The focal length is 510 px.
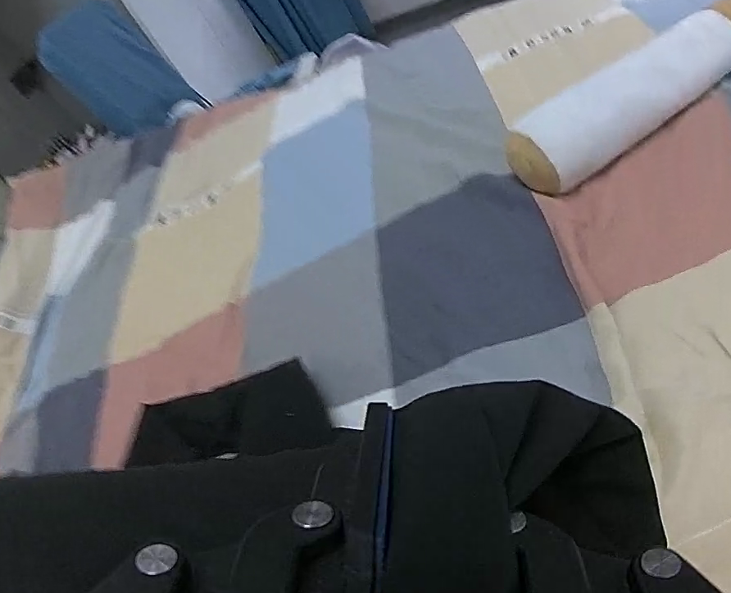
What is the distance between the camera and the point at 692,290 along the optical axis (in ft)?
1.054

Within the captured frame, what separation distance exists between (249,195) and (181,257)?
127 millimetres

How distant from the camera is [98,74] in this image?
97.4 centimetres

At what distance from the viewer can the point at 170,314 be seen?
23.77 inches

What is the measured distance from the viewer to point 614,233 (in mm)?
377

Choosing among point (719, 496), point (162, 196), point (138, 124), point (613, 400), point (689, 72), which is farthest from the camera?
point (138, 124)

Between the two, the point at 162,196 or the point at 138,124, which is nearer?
the point at 162,196

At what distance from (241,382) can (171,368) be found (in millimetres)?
162

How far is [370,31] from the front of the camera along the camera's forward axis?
195.6cm

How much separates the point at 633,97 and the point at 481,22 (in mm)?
387

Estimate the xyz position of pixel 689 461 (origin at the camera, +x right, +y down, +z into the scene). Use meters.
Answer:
(0.201, 0.106, 0.257)

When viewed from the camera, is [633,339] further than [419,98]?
No

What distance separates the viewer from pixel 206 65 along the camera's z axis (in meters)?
1.488

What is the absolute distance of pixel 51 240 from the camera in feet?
2.860

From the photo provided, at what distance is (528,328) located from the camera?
1.217ft

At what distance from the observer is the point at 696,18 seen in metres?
0.395

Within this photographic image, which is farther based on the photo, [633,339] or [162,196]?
[162,196]

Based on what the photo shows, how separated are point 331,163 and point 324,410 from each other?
0.349m

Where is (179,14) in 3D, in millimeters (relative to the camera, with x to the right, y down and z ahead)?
(-624, -910, 1379)

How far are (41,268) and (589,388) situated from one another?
94.8 cm

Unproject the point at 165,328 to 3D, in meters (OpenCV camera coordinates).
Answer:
(-0.249, 0.039, 0.594)

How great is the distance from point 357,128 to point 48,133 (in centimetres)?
123.6

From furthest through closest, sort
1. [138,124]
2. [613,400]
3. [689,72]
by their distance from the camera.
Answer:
1. [138,124]
2. [689,72]
3. [613,400]
